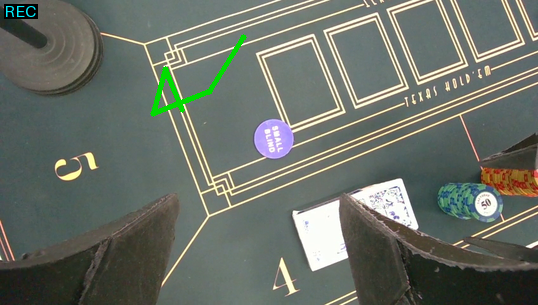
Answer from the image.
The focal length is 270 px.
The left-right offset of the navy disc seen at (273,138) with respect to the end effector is 0.8 centimetres to the right.
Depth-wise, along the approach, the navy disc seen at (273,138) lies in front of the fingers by 15.2 centimetres.
